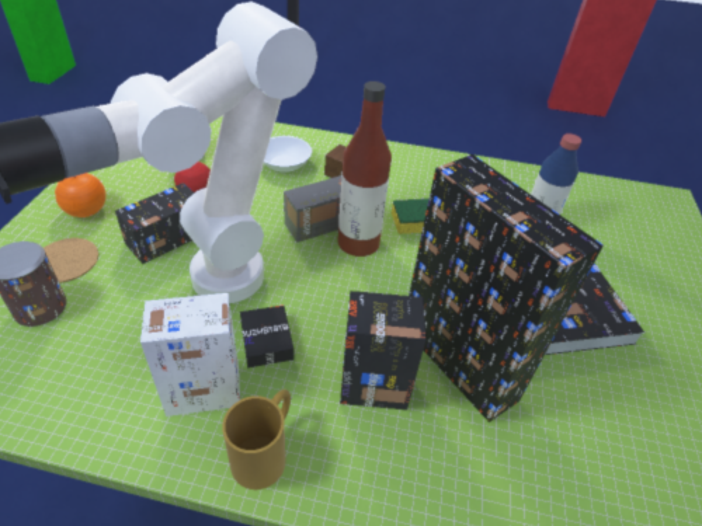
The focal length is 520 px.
Question: Find the depth of the surface at <631, 197>.
[a] 2072 mm [b] 1095 mm
Answer: b

Question: Find the distance between the box at <191, 352> and the coaster at <72, 258>.
[a] 185 mm [b] 400 mm [c] 865 mm [d] 1874 mm
Answer: b

Question: Quick one: the bottle at <365, 178> or the box at <191, 352>, which is farther out from the camera?
[a] the box [b] the bottle
Answer: b

Question: How far does the surface at <346, 185> lie from the point of view of this shot?
[a] 385 mm [b] 179 mm [c] 827 mm
Answer: c

Question: how far away is the surface at <285, 105> from the camera in this shot
[a] 2784 mm [b] 5298 mm [c] 10079 mm
Answer: a

Question: Tell me how far into the scene the surface at <267, 247> sits, measured from the camera.
[a] 917 mm [b] 442 mm [c] 637 mm
Answer: a

